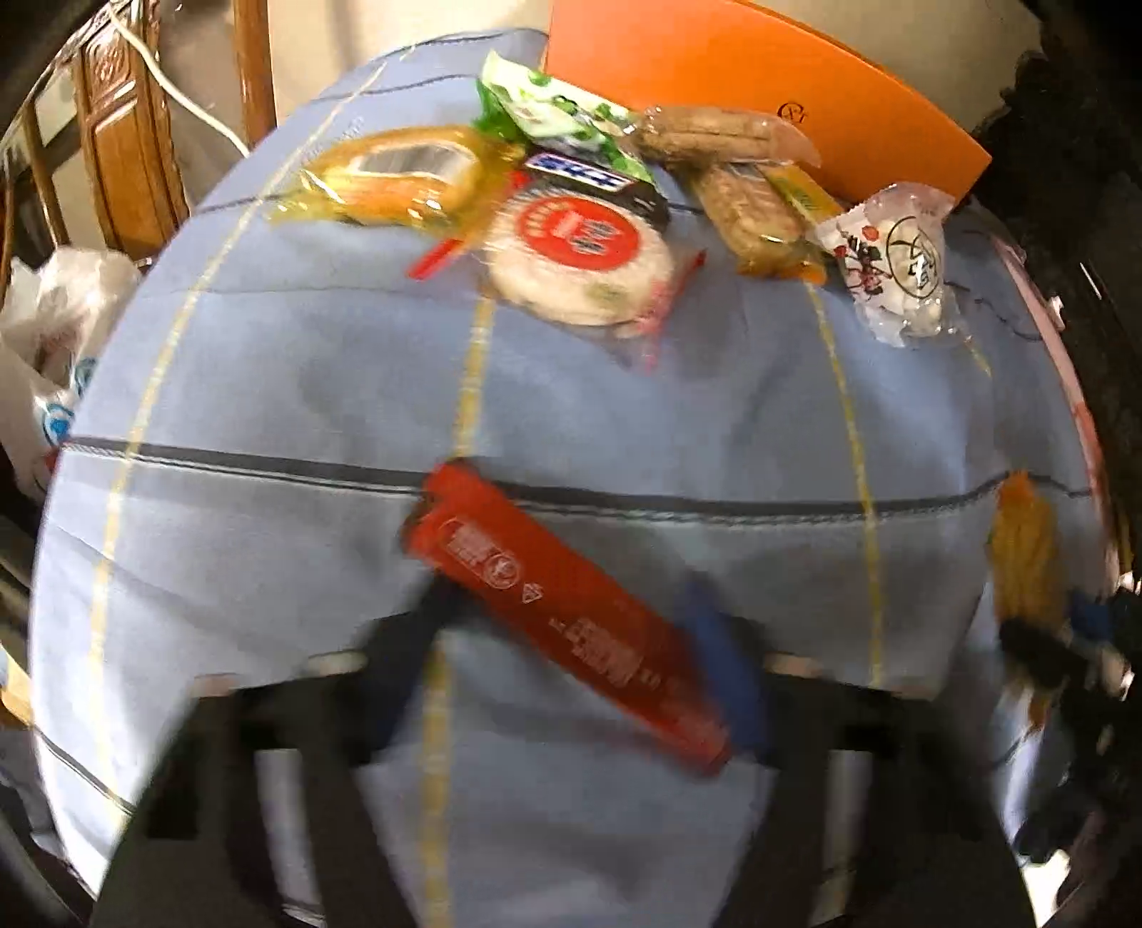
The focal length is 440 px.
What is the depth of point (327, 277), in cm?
15.6
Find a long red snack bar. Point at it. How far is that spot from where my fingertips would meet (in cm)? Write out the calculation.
Where the fingertips would meet: pixel (565, 586), depth ≈ 13.1 cm
Long red snack bar: pixel (465, 530), depth ≈ 10.9 cm
Forward = object depth − fingertip depth = 10.9 − 13.1 = -2.2 cm
Right of the fingertips ≈ -2.5 cm
Down from the fingertips ≈ -2.0 cm
Straight-line distance = √(forward² + right² + down²) = √((-2.2)² + (-2.5)² + (-2.0)²) = 3.9 cm
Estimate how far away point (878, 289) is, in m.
0.16
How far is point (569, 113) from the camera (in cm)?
16.2
